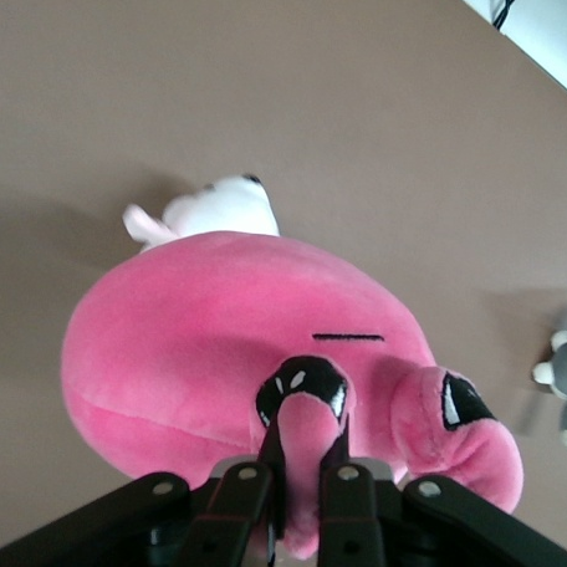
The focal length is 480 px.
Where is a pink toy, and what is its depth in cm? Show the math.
Location: (184, 342)
Edge pixels: (86, 294), (515, 503)
Span in pixels = sqrt((515 - 86)^2 + (503 - 294)^2) = 477 px
Real span: about 17.8 cm
Depth = focal length * real span / span in pixels = 480 * 17.8 / 477 = 17.9 cm
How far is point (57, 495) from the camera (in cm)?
52.4
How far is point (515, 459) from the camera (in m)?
0.17
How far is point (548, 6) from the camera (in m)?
0.74
